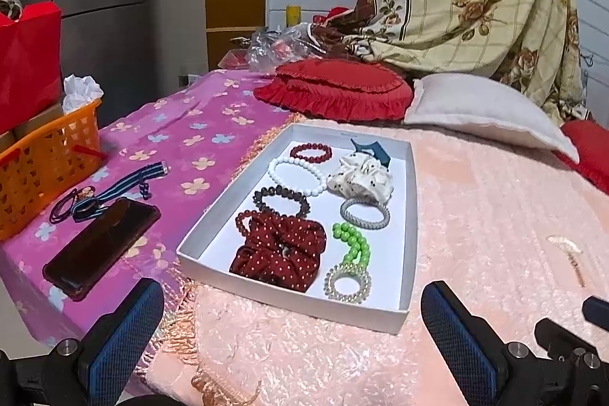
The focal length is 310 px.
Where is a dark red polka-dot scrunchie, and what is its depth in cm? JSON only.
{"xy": [280, 253], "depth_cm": 28.6}
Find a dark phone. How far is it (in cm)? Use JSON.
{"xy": [83, 262], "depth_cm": 27.9}
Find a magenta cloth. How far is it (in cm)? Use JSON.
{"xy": [202, 128], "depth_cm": 59.1}
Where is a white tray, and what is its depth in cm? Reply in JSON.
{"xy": [208, 248], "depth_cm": 31.1}
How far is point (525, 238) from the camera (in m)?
0.326
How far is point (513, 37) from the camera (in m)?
0.740
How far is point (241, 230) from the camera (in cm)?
33.2
